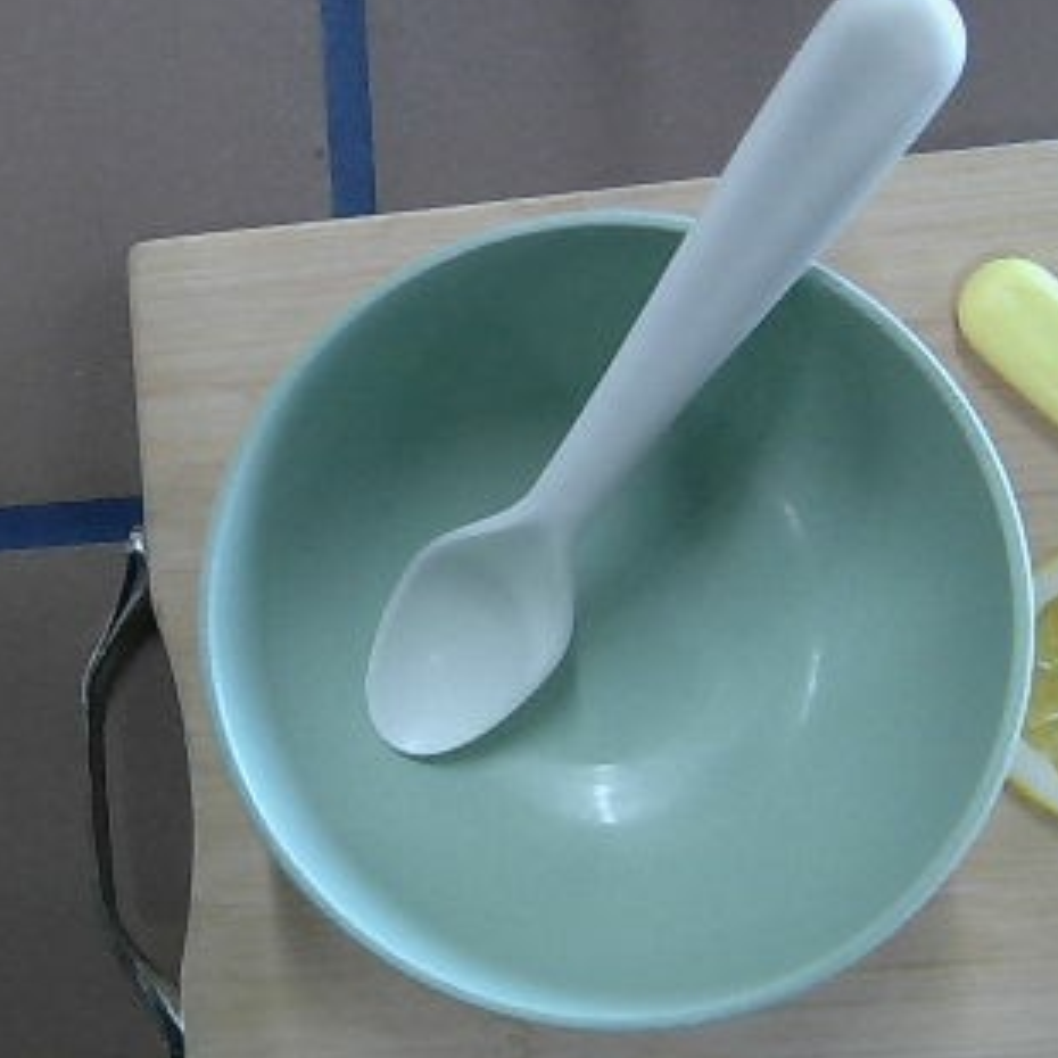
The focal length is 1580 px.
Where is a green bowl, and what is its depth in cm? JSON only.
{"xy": [752, 769], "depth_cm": 30.0}
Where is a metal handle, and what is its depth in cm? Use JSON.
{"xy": [131, 626], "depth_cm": 35.8}
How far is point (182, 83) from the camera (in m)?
0.364
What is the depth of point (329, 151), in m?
0.360
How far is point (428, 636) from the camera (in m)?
0.306
